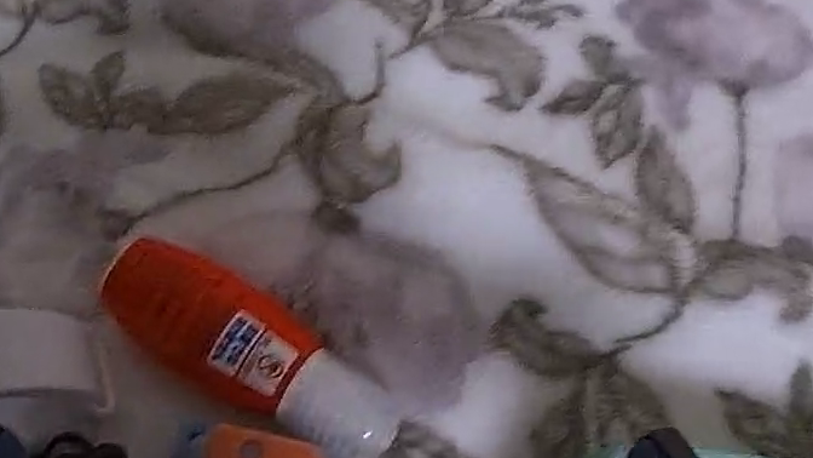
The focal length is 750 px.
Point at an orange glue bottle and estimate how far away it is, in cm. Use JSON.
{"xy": [228, 337], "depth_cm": 16.3}
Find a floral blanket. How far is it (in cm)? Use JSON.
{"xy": [617, 108], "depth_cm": 19.9}
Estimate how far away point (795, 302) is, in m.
0.16
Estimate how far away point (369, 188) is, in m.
0.19
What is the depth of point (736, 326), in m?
0.16
